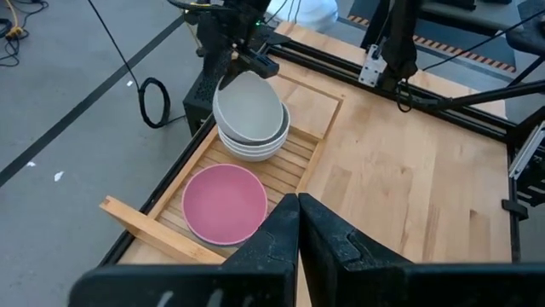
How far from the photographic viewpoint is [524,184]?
2.472 ft

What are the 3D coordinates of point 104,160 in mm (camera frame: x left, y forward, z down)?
(933, 1498, 26)

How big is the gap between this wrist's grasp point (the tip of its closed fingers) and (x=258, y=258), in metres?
0.054

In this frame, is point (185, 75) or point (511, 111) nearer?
point (511, 111)

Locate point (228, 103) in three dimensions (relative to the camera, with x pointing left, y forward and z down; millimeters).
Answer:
(96, 572, -109)

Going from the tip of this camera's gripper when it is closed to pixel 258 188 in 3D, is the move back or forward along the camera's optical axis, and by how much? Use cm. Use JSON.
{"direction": "forward", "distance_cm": 41.7}

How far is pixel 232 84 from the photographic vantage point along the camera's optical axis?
0.566 metres

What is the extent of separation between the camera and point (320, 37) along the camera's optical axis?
89.7 cm

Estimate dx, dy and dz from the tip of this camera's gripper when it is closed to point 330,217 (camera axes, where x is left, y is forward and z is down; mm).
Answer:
(-6, -31, -2)

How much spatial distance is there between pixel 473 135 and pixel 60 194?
5.781 ft

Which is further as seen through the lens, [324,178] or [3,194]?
[3,194]

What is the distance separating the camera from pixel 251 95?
58.4 centimetres

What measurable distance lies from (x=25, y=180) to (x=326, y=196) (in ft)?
5.228

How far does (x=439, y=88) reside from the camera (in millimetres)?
839

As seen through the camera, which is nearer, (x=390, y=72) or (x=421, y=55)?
(x=390, y=72)

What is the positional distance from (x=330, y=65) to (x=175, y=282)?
0.867 meters

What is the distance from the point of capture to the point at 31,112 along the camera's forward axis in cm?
159.9

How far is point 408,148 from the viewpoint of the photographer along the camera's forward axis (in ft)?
2.341

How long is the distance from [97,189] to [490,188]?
162.7 centimetres

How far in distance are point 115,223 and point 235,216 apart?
1.098 meters

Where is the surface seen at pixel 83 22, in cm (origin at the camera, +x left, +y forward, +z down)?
(143.9, 204.5, -100.0)

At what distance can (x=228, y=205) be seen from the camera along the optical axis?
529 mm

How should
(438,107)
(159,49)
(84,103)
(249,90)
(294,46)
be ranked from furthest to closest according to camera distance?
(159,49) > (84,103) > (294,46) > (438,107) > (249,90)

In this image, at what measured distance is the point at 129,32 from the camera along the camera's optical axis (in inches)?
80.70

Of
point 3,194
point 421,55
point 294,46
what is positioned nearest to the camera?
point 294,46

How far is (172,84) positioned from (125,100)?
0.305 metres

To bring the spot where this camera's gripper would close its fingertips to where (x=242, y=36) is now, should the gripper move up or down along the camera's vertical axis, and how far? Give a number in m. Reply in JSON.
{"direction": "up", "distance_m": 0.210}
